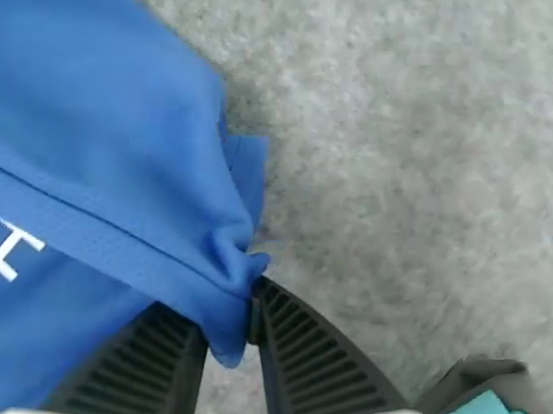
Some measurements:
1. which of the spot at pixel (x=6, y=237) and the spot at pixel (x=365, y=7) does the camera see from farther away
The spot at pixel (x=365, y=7).
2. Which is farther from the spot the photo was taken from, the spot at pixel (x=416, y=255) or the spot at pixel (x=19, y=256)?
The spot at pixel (x=416, y=255).
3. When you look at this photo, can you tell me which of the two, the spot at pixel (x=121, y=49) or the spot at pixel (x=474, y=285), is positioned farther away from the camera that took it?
The spot at pixel (x=474, y=285).
